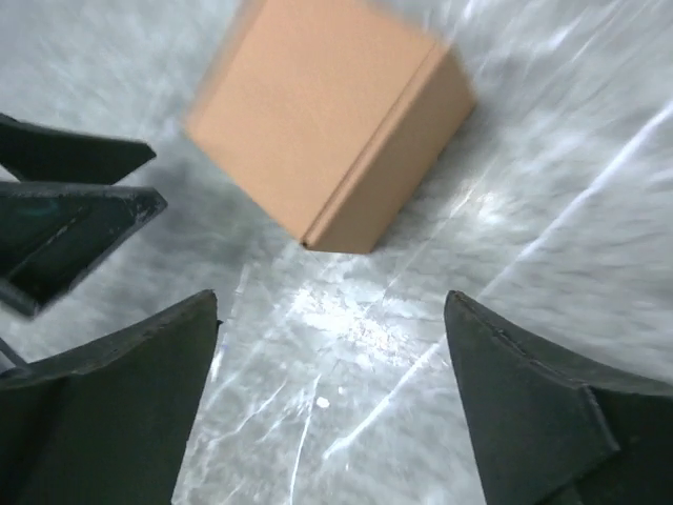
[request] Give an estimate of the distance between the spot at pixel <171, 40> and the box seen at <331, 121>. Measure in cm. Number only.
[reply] 22.6
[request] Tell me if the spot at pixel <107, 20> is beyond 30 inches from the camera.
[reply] nope
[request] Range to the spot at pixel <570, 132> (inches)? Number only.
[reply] 7.6
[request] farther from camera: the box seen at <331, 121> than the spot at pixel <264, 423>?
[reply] nope
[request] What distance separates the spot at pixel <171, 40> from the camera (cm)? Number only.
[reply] 32.7
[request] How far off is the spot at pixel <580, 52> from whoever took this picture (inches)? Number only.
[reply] 7.6
